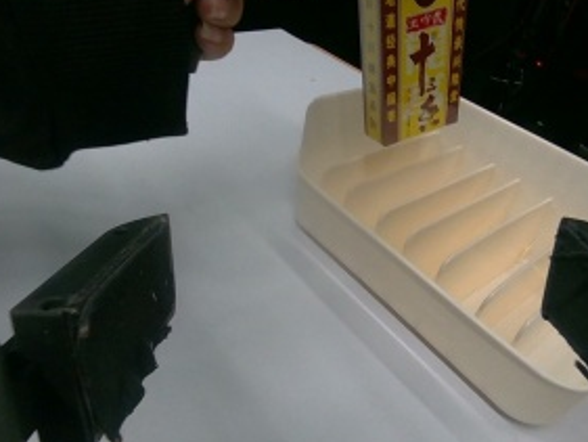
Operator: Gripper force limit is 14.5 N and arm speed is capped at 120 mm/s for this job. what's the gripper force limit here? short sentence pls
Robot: The gripper force limit is 14.5 N.
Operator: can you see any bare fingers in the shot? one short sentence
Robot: Yes, some fingertips are visible near the top.
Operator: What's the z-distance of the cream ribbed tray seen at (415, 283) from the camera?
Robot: 25.4 cm.
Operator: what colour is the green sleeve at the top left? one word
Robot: Black
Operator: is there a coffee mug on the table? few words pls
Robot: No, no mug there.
